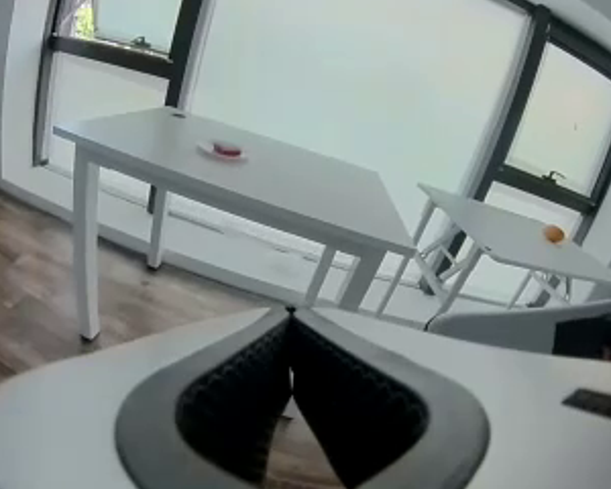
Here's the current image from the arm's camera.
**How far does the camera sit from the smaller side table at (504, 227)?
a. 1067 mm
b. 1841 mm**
a.

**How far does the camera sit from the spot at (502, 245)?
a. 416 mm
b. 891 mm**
b.

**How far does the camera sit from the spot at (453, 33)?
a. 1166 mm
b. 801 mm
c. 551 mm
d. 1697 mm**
a.

